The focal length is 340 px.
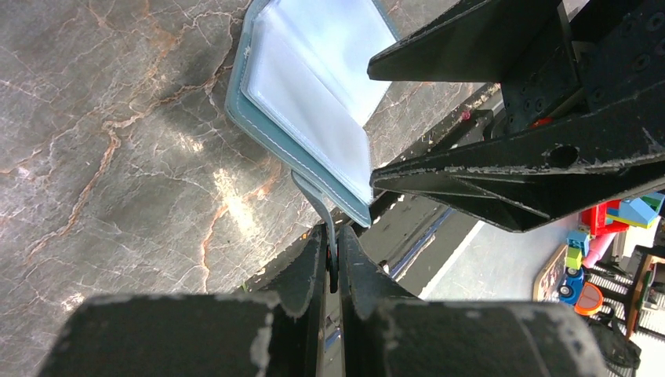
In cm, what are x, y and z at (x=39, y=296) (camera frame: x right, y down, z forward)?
(-12.5, 4.5, 14.1)

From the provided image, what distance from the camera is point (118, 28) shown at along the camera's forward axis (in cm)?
14.1

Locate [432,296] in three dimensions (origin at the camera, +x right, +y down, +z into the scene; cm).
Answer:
(10.1, 11.4, 36.3)

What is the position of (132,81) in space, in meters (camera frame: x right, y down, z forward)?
(-0.090, -0.048, 0.148)

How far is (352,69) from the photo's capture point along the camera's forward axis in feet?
0.704

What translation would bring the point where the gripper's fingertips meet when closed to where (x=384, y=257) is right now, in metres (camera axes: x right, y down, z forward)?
(0.042, 0.040, 0.146)

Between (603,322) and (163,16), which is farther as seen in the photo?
(603,322)

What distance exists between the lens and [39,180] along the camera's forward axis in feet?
0.438

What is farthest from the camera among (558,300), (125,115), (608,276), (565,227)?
(608,276)

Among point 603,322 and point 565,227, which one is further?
point 603,322

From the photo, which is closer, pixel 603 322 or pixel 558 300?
pixel 558 300

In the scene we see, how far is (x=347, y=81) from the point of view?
0.213m

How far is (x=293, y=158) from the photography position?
14.5 cm

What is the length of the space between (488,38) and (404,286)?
22.4 cm

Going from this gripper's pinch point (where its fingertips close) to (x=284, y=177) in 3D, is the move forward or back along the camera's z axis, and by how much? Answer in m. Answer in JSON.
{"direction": "forward", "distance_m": 0.062}

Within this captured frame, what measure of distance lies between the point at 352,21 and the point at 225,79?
0.296 ft

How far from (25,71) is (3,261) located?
0.074m

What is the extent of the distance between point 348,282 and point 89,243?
0.130m

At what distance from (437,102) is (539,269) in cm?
46.9

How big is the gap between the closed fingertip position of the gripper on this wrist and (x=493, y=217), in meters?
0.079

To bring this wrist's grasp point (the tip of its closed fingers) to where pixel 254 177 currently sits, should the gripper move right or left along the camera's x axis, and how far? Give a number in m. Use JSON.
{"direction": "left", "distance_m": 0.046}

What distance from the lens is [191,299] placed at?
0.110 ft

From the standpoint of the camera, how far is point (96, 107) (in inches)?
5.56

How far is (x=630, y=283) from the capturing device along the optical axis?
2.758m

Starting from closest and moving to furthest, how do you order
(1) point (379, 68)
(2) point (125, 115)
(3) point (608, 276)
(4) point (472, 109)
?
(2) point (125, 115) < (1) point (379, 68) < (4) point (472, 109) < (3) point (608, 276)

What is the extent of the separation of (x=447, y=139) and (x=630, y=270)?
360.6cm

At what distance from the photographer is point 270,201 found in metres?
0.208
